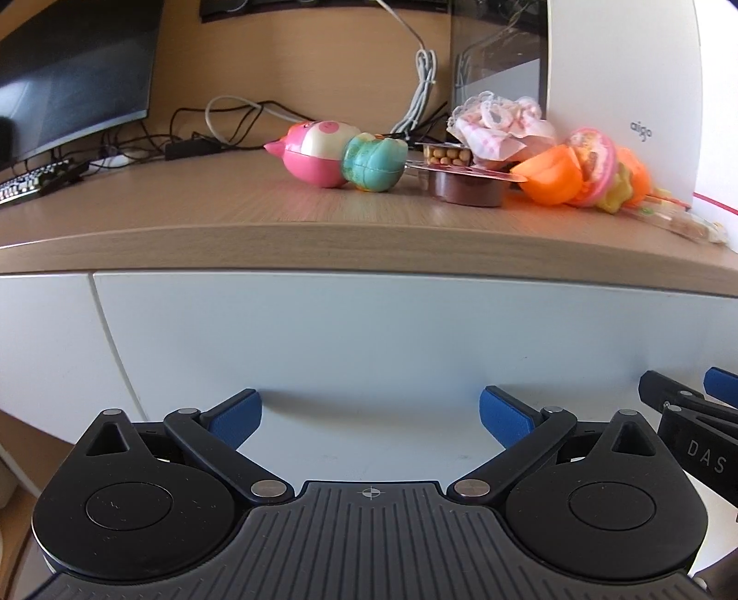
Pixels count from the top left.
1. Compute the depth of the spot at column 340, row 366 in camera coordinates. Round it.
5 inches.
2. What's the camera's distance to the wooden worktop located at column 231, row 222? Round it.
5 inches.
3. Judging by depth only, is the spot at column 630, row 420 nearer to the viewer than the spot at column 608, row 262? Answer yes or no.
Yes.
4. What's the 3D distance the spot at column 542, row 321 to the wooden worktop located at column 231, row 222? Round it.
5 inches.
